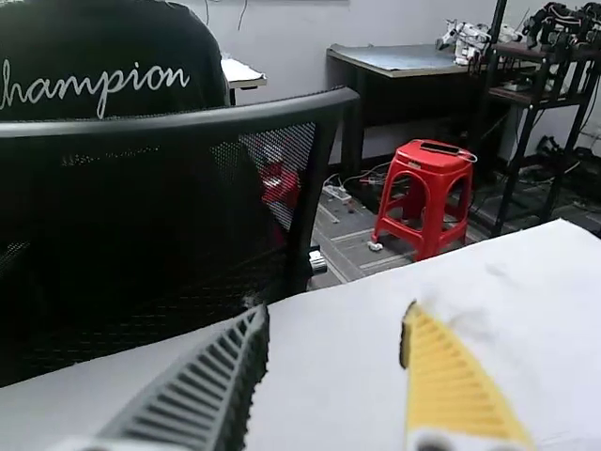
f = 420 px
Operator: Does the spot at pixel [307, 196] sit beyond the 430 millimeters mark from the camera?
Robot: yes
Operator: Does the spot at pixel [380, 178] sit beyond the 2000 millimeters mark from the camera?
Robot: yes
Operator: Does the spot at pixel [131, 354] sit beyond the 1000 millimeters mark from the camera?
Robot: no
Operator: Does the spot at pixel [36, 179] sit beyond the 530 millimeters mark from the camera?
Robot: no
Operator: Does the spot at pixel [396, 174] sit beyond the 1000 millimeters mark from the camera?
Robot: yes
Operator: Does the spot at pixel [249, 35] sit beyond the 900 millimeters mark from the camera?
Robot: yes
